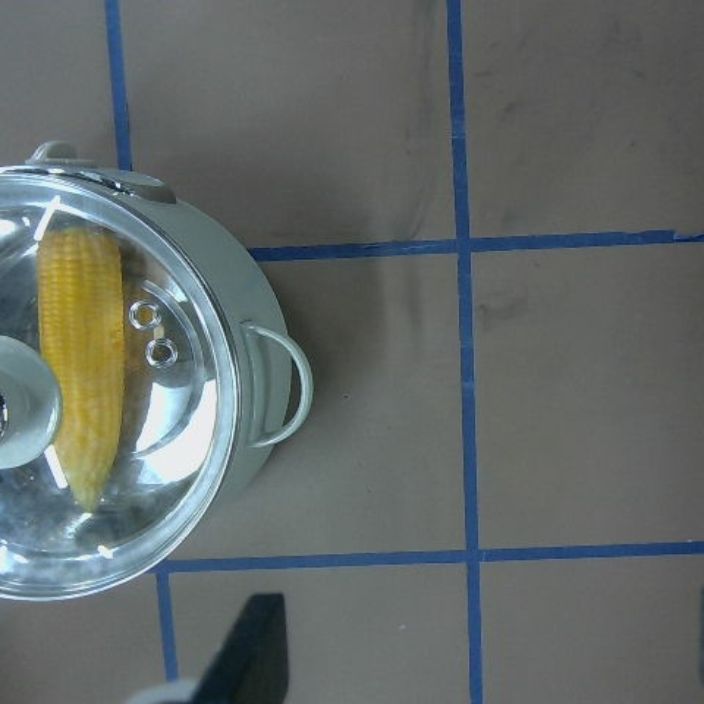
Input: Would you say the corn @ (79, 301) is left or right of the gripper?
A. right
B. left
Output: B.
Input: Say whether I should move up or down, in my camera's view, to point at the corn.
A. down
B. up
Output: B.
Input: In the approach direction, what's the distance between the fingertips and the corn?
A. 26.1 cm
B. 47.0 cm
C. 84.9 cm
Output: A.
